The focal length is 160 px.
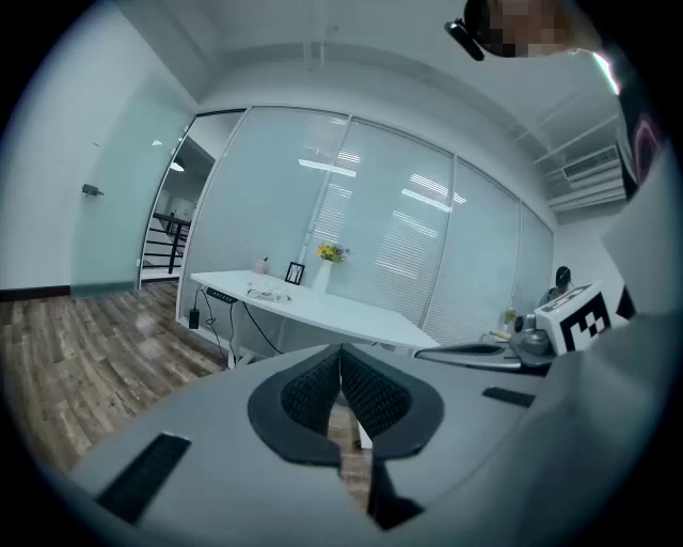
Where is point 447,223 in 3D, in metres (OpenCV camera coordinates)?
(0.956, -0.409, 1.228)

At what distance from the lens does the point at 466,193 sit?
1.23 meters

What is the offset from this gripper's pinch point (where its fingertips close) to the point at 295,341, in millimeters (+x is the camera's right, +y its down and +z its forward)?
(-363, 523, 1102)

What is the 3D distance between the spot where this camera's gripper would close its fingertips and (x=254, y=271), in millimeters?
1170

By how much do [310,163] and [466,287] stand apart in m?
1.77

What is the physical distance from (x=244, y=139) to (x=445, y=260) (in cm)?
219.5

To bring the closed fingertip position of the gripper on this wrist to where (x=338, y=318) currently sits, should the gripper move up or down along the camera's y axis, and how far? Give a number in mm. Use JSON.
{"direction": "down", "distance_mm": 161}

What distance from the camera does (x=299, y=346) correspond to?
1.22m

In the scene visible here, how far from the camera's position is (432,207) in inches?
48.15

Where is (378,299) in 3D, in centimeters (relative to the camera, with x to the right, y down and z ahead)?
(30.6, 23.0, 122.0)

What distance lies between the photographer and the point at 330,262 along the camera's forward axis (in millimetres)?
1070

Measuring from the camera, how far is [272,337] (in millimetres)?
1208

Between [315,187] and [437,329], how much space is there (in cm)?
158.8

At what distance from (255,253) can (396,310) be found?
3.990ft

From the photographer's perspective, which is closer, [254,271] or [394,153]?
[254,271]

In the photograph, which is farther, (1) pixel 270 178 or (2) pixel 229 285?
(1) pixel 270 178

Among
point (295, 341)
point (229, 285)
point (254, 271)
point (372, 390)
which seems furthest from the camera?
point (295, 341)

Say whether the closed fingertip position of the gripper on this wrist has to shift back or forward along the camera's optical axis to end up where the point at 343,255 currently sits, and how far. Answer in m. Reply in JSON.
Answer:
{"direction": "forward", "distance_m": 0.969}

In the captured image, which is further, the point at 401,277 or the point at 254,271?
the point at 401,277

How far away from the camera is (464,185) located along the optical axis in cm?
122.9

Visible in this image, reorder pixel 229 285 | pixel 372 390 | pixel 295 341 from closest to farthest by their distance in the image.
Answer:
pixel 372 390
pixel 229 285
pixel 295 341

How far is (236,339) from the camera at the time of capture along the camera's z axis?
807 mm

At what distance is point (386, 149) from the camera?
3.984 feet

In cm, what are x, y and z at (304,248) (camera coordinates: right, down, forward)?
(-26.0, -16.6, 119.6)

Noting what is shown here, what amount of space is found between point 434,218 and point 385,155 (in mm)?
702

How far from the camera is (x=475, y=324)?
1.25 m

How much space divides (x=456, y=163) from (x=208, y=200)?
95.30 inches
